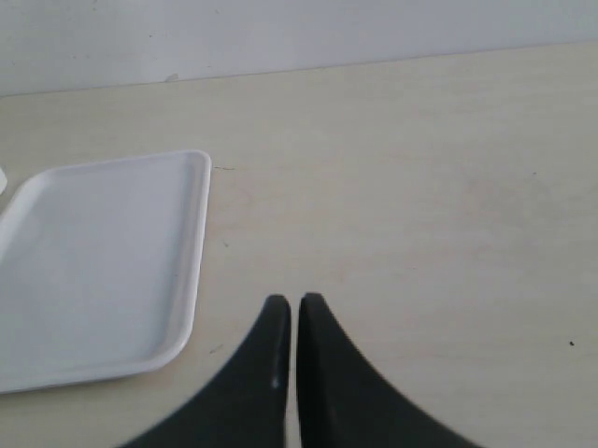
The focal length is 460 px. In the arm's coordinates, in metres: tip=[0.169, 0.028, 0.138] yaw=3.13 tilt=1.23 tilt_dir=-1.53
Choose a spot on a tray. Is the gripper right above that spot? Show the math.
Tray: at (94, 253)
Where the gripper would land: below the picture
Offset right in the picture ~ -0.193 m
Offset up in the picture ~ 0.204 m
Picture right, in the arm's axes = (cos(yaw), sin(yaw)) = (cos(3.13), sin(3.13)) = (-1.000, 0.012)
Picture up, in the arm's axes = (-sin(yaw), cos(yaw)) = (-0.012, -1.000)
Move = offset right * picture right + offset up * picture up = -0.193 * (-1.000, 0.012) + 0.204 * (-0.012, -1.000) = (0.191, -0.206) m
Goal = tip + move = (0.169, 0.028) + (0.191, -0.206) = (0.360, -0.178) m
Length of the move = sqrt(0.191**2 + (-0.206)**2) = 0.281 m
Lined up (within 0.02 m)? 0.281 >= 0.02, so no
